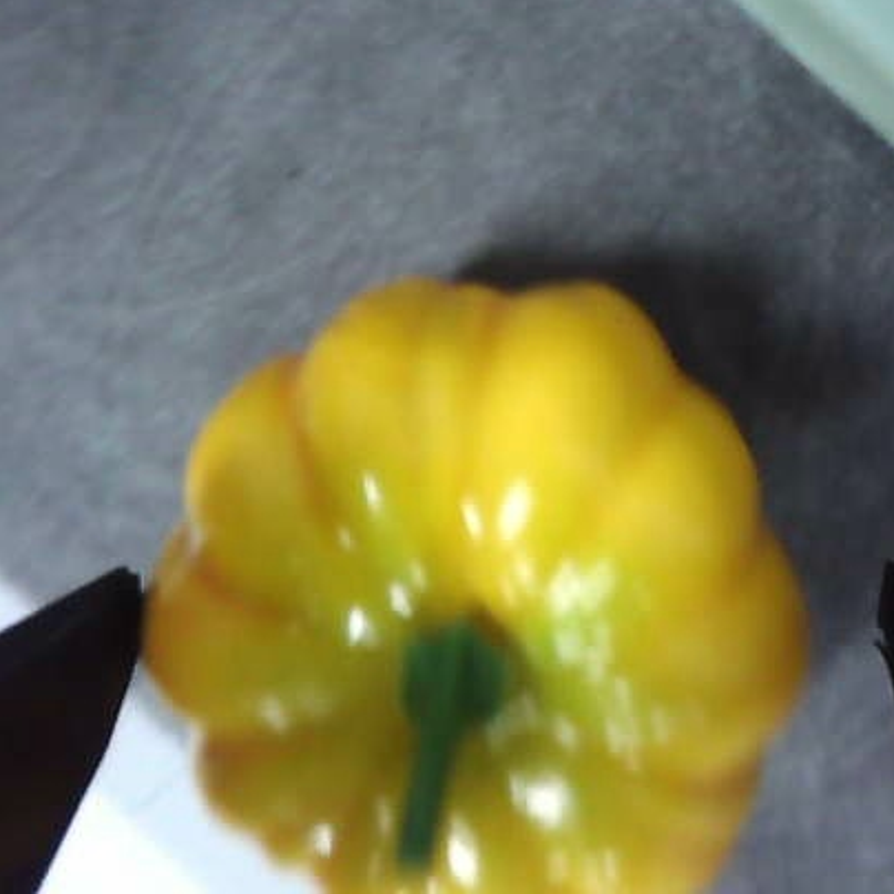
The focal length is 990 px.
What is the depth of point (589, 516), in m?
0.108
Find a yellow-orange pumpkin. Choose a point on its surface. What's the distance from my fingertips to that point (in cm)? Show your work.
Where the fingertips would meet: at (516, 599), depth ~ 12.3 cm
Yellow-orange pumpkin: at (472, 574), depth ~ 11.0 cm
Ahead = object depth - fingertip depth = 11.0 - 12.3 = -1.3 cm
Right of the fingertips ~ -0.5 cm
Down from the fingertips ~ -0.6 cm
Total distance = sqrt(ahead**2 + right**2 + down**2) = sqrt((-1.3)**2 + (-0.5)**2 + (-0.6)**2) = 1.5 cm
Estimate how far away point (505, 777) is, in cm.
10.8
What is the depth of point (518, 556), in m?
0.108
